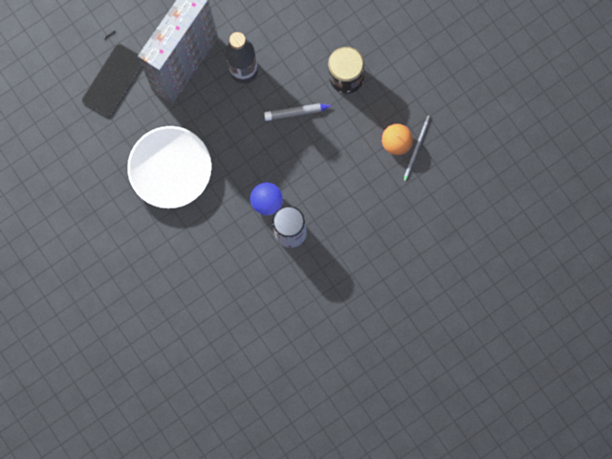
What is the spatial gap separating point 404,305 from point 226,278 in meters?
0.376

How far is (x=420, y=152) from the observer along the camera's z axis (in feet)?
13.544

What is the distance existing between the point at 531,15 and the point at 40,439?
1361 millimetres

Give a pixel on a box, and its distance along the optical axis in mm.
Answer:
[178,47], 3926 mm

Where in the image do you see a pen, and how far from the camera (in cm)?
[417, 147], 412.3 cm

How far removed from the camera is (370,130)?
13.583ft

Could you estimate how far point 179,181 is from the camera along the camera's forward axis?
4.127 m

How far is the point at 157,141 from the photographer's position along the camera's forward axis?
4129mm

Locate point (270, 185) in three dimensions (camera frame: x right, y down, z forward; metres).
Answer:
(-0.074, -0.092, 4.070)

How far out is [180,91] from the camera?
4.159 m

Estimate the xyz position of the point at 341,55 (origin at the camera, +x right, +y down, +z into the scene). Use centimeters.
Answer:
(7.4, -35.8, 405.8)

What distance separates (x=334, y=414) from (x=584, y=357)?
52.8 centimetres

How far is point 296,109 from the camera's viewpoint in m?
4.134

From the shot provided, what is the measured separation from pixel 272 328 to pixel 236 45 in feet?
1.942

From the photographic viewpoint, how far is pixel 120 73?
417.0 cm

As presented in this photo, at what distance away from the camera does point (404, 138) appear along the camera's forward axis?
4076 millimetres
